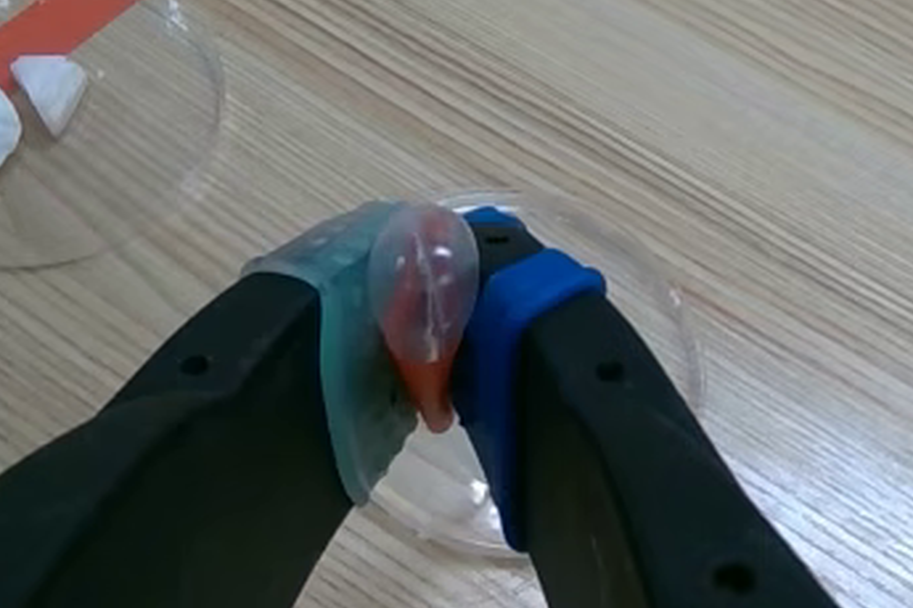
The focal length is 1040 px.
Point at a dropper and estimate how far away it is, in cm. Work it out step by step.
Position in the image: (424, 281)
Opposite edges: (423, 204), (423, 418)
Size in the image = 418 − 204 = 214 px
Real size ≈ 2.4 cm
Distance = focal length × real size / size in the image = 1040 × 2.4 / 214 = 11.7 cm
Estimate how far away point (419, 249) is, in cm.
10.8
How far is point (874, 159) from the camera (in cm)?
30.8
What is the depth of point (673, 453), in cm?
7.9
